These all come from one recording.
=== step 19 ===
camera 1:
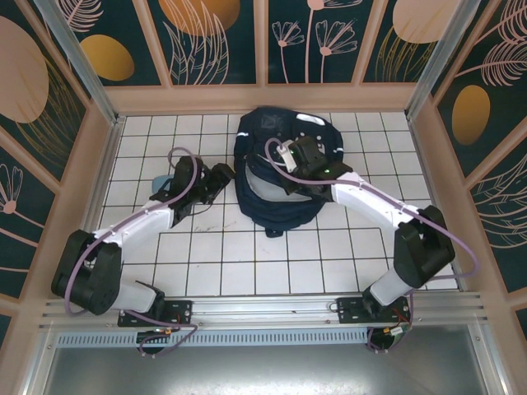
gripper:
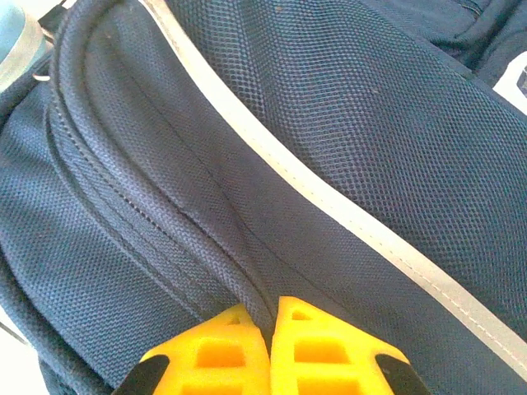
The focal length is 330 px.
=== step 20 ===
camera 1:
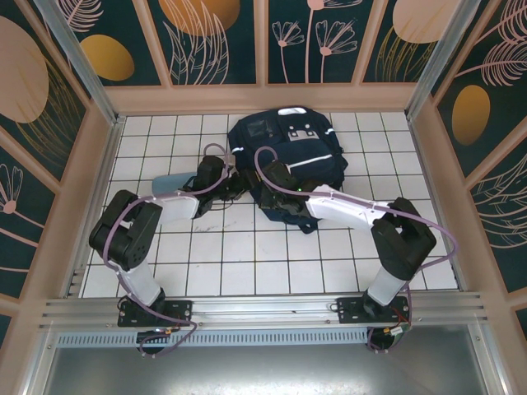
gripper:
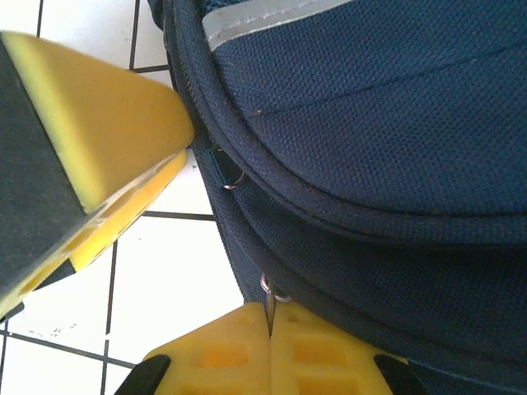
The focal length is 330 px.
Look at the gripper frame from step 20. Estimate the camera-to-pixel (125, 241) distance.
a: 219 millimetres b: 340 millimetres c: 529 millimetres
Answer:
a: 219 millimetres
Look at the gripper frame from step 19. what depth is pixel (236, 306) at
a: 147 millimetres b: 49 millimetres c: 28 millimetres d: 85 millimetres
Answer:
d: 85 millimetres
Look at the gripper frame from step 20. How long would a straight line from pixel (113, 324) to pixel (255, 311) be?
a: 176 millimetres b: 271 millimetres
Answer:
a: 176 millimetres
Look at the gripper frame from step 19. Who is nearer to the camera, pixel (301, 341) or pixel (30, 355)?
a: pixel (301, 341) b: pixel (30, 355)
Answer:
a: pixel (301, 341)
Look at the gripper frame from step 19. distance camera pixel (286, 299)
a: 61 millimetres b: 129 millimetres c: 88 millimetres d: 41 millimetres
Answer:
c: 88 millimetres
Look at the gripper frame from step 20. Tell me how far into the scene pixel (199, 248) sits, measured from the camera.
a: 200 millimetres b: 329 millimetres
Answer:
a: 200 millimetres
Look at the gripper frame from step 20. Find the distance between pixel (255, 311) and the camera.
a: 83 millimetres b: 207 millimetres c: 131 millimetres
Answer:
a: 83 millimetres
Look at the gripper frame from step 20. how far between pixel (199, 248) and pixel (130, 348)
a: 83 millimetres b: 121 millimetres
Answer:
a: 83 millimetres
